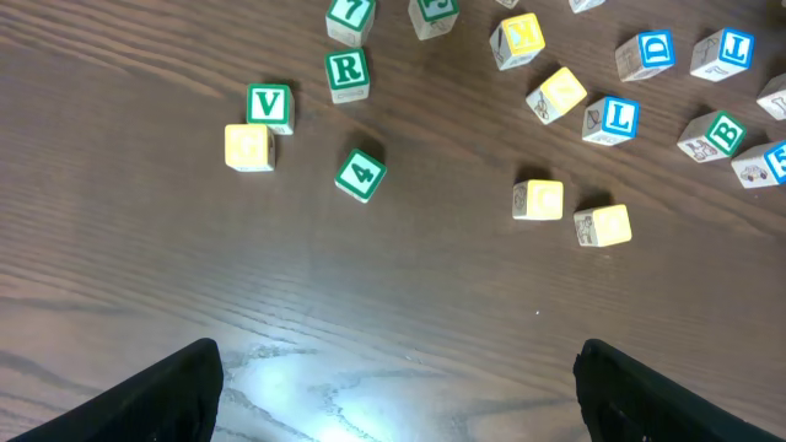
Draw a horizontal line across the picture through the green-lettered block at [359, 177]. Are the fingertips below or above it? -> Below.
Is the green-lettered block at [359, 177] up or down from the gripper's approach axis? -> Down.
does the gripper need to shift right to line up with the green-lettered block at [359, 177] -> No.
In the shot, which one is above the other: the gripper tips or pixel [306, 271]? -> Pixel [306, 271].
